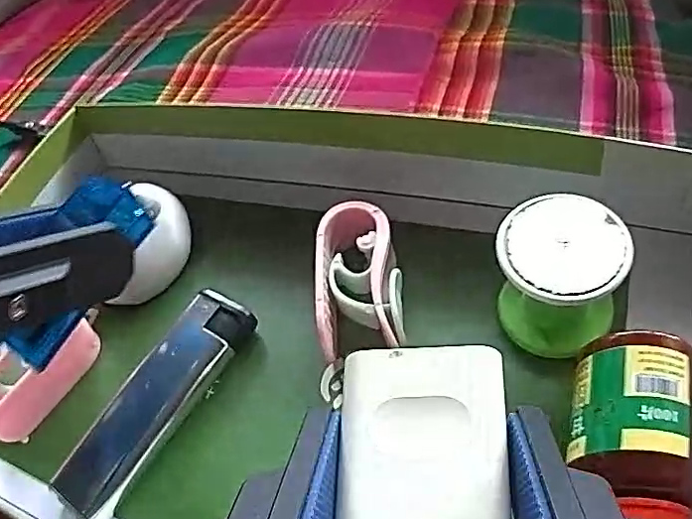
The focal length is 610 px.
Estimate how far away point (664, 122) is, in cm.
22.7
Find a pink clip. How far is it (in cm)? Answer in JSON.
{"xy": [36, 388], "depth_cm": 15.7}
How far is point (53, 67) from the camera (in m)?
0.317
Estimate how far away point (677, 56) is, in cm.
26.1
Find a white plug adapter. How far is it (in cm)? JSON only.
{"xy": [424, 443], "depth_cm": 11.0}
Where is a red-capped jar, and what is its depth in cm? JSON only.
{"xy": [631, 420], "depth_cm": 12.1}
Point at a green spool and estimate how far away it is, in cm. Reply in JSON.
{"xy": [561, 275], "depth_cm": 14.3}
